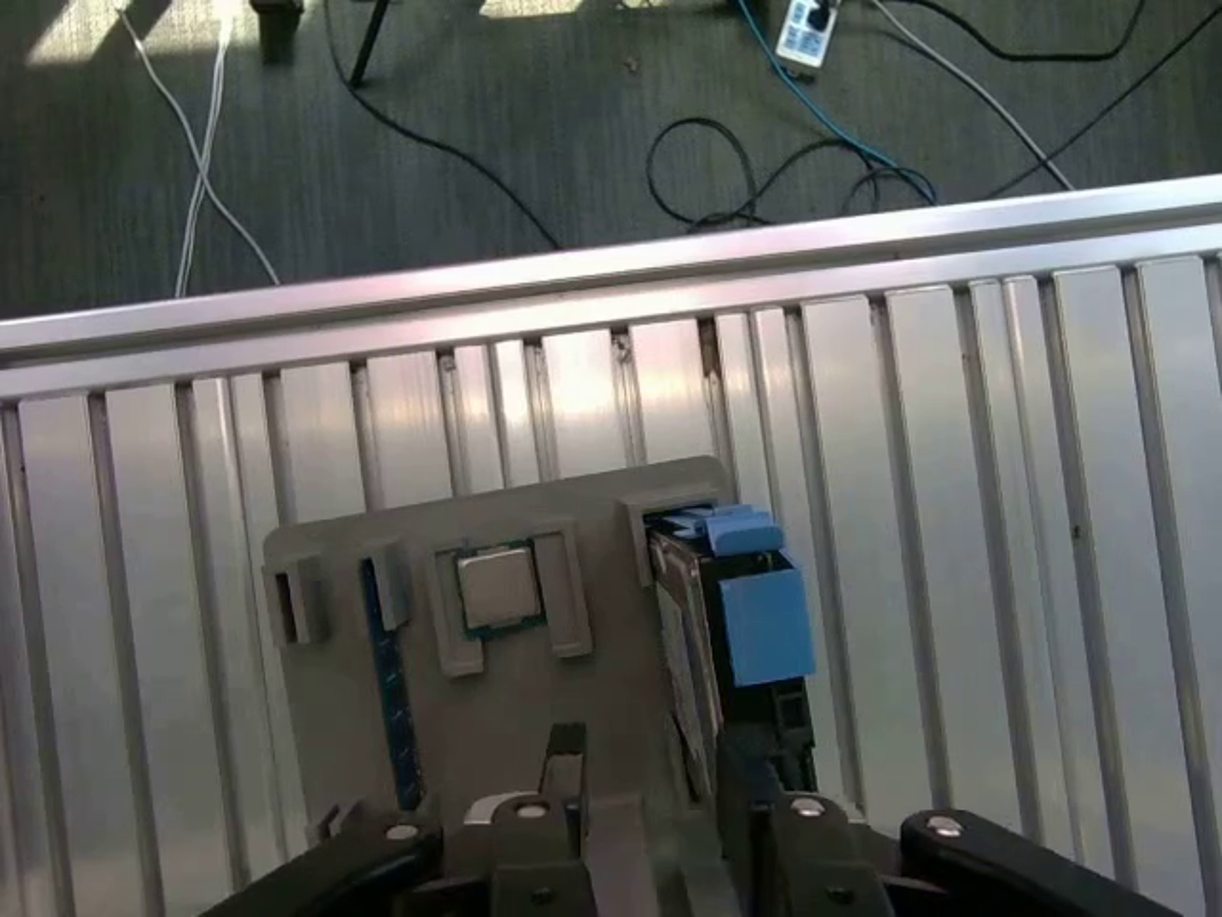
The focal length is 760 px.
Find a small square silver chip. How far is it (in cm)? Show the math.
Pixel: (499, 587)
Opposite edges: (490, 549), (506, 625)
Size in pixels = √((506 - 490)² + (625 - 549)²) = 78 px
Physical size ≈ 3.4 cm
Distance = focal length · physical size / size in pixels = 760 · 3.4 / 78 = 33.1 cm
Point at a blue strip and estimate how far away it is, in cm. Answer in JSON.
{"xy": [384, 669], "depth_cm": 31.2}
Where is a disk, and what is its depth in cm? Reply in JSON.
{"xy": [743, 616], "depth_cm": 18.4}
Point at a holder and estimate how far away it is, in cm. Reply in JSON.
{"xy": [518, 518], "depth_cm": 33.4}
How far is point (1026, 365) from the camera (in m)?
0.35
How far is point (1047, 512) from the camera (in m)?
0.35
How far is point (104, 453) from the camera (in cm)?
34.5
